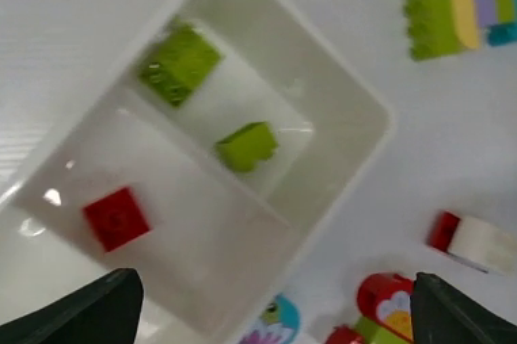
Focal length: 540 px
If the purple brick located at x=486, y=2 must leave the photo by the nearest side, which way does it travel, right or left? Right
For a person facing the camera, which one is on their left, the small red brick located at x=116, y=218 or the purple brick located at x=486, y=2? The purple brick
